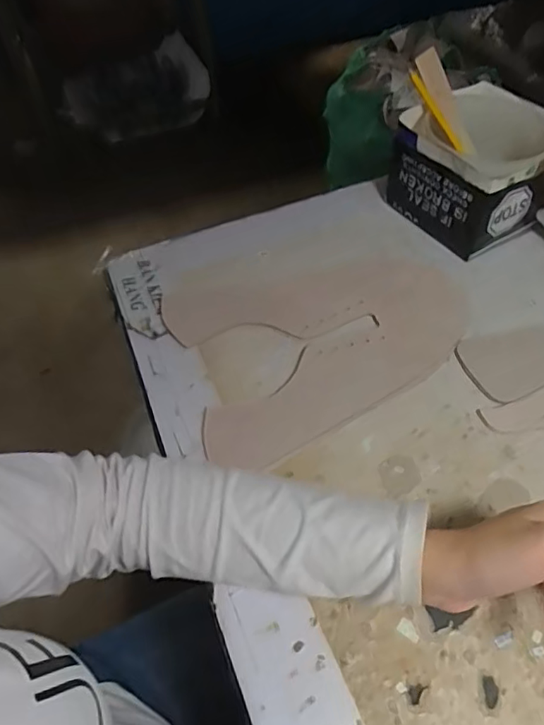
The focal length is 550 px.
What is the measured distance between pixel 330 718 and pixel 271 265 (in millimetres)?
391

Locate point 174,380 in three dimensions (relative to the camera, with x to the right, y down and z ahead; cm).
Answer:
(-8.5, 1.6, 48.5)

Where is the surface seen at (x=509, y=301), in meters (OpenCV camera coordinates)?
(0.226, -0.058, 0.518)

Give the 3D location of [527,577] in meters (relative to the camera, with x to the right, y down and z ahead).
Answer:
(0.130, 0.109, 0.280)

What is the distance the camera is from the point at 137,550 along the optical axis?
0.360 meters

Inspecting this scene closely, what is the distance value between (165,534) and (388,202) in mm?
433

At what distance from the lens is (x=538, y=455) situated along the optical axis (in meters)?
0.428

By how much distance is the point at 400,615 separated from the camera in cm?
36.4

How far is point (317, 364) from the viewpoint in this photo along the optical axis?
19.11 inches

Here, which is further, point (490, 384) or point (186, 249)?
point (186, 249)

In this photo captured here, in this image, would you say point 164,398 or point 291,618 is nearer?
point 291,618

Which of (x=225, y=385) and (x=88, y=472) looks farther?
(x=225, y=385)

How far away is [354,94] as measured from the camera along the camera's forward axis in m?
1.184

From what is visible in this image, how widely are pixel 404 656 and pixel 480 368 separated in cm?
24.0

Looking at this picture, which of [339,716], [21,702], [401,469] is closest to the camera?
[21,702]

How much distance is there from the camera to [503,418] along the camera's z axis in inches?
17.64

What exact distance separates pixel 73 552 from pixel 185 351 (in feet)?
0.694

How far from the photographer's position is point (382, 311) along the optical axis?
0.514 m

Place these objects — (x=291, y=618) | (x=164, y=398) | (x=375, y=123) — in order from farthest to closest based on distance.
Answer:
(x=375, y=123) > (x=164, y=398) > (x=291, y=618)

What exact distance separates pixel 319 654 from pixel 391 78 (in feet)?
3.763

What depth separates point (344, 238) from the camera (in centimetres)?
58.4

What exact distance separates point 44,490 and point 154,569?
9.1cm

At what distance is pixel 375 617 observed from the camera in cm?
36.3
